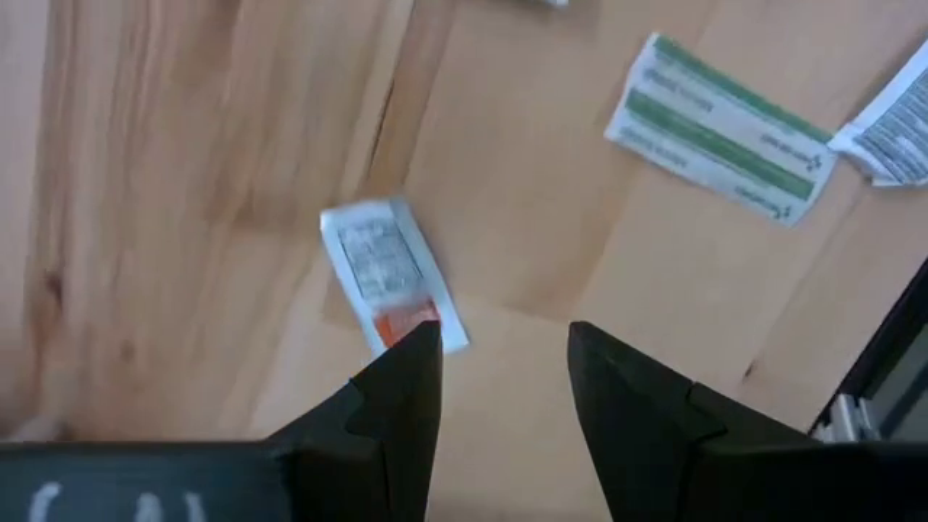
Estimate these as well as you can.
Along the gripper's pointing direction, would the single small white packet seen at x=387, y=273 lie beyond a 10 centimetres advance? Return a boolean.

False

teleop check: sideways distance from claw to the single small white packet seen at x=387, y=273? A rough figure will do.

4 centimetres to the left.

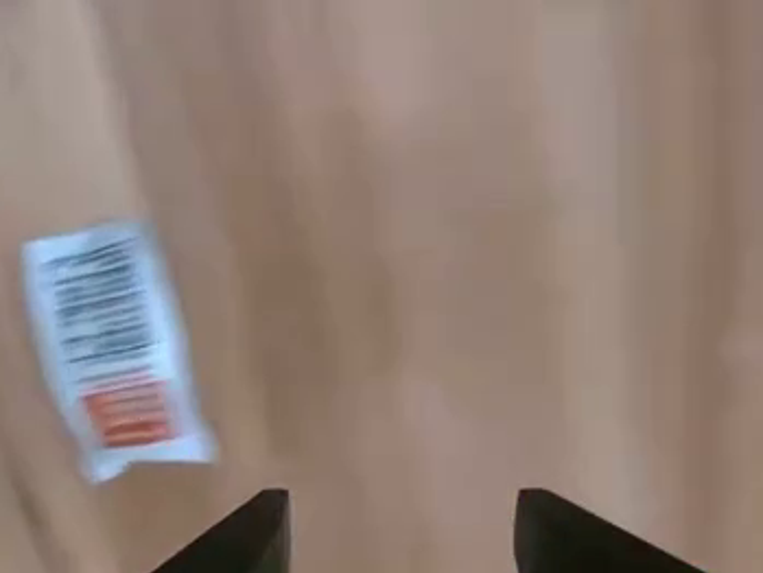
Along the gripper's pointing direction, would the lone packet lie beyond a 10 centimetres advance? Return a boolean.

False

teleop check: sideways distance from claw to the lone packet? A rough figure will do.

6 centimetres to the left.

